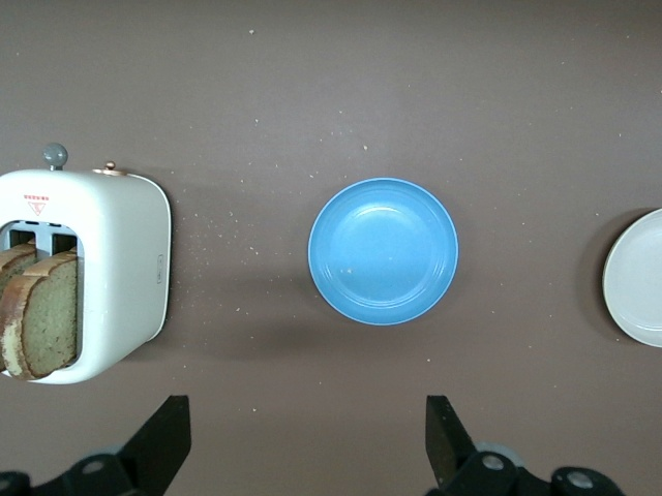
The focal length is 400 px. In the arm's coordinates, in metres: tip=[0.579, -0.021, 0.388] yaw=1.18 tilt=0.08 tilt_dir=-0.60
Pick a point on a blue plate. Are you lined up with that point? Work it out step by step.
Blue plate: pixel (383, 245)
Spot straight below the gripper: (331, 251)
Error right in the image ≈ 0.070 m
Error up in the image ≈ 0.006 m
Image right, in the arm's axes = (cos(yaw), sin(yaw)) = (cos(1.18), sin(1.18)) = (0.381, 0.925)
Image up, in the arm's axes = (-sin(yaw), cos(yaw)) = (-0.925, 0.381)
Move = error right × image right + error up × image up = 0.070 × (0.381, 0.925) + 0.006 × (-0.925, 0.381) = (0.021, 0.067) m
Goal = tip + move = (0.579, -0.021) + (0.021, 0.067) = (0.600, 0.046) m
Length of the move = √(0.021² + 0.067²) = 0.070 m
Lined up (within 0.02 m)? 0.070 ≥ 0.02, so no
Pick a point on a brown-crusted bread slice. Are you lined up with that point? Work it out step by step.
Brown-crusted bread slice: pixel (37, 304)
Spot straight below the gripper: (331, 251)
Error right in the image ≈ -0.252 m
Error up in the image ≈ -0.009 m
Image right, in the arm's axes = (cos(yaw), sin(yaw)) = (cos(1.18), sin(1.18)) = (0.381, 0.925)
Image up, in the arm's axes = (-sin(yaw), cos(yaw)) = (-0.925, 0.381)
Move = error right × image right + error up × image up = -0.252 × (0.381, 0.925) + (-0.009) × (-0.925, 0.381) = (-0.088, -0.237) m
Goal = tip + move = (0.579, -0.021) + (-0.088, -0.237) = (0.491, -0.258) m
Length of the move = √((-0.088)² + (-0.237)²) = 0.253 m
Lined up (within 0.02 m)? 0.253 ≥ 0.02, so no
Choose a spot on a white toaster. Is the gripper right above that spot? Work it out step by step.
White toaster: pixel (109, 212)
Spot straight below the gripper: (331, 251)
Error right in the image ≈ -0.221 m
Error up in the image ≈ 0.067 m
Image right, in the arm's axes = (cos(yaw), sin(yaw)) = (cos(1.18), sin(1.18)) = (0.381, 0.925)
Image up, in the arm's axes = (-sin(yaw), cos(yaw)) = (-0.925, 0.381)
Move = error right × image right + error up × image up = -0.221 × (0.381, 0.925) + 0.067 × (-0.925, 0.381) = (-0.146, -0.179) m
Goal = tip + move = (0.579, -0.021) + (-0.146, -0.179) = (0.433, -0.200) m
Length of the move = √((-0.146)² + (-0.179)²) = 0.231 m
Lined up (within 0.02 m)? 0.231 ≥ 0.02, so no
